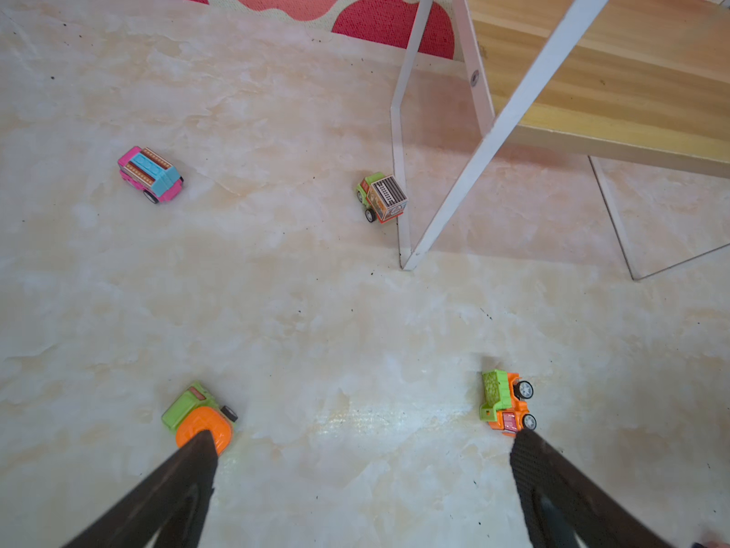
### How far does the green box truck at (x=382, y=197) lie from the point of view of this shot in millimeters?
278 millimeters

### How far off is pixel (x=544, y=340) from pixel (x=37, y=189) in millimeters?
467 millimeters

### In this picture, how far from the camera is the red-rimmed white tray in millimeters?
I don't see any red-rimmed white tray in this image.

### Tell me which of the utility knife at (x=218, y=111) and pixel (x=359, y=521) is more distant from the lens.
I can't see the utility knife here.

